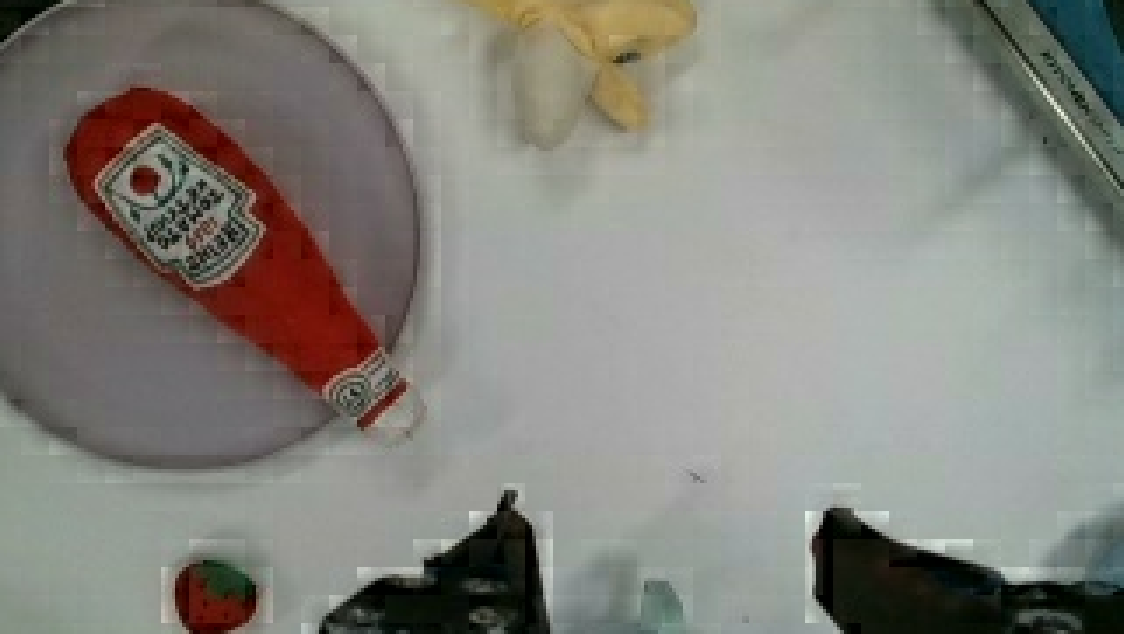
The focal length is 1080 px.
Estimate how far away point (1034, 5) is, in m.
0.517
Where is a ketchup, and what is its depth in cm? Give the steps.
Location: (239, 267)
Edge pixels: (97, 111), (416, 430)
Size in the image = sqrt((416 - 97)**2 + (430 - 111)**2) = 451 px
True size ~ 21.4 cm
Distance from the camera = focal length * true size / size in the image = 1080 * 21.4 / 451 = 51.2 cm
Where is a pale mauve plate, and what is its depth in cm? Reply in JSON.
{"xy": [43, 373], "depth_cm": 54.4}
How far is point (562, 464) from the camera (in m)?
0.555
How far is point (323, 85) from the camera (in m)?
0.542
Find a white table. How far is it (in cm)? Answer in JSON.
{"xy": [782, 302], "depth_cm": 55.5}
